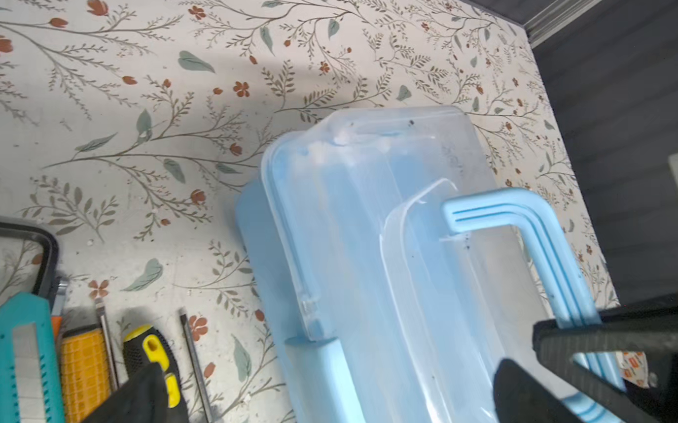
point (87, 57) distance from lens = 9.8 inches.
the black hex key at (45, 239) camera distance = 8.2 inches.
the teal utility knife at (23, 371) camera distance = 7.1 inches.
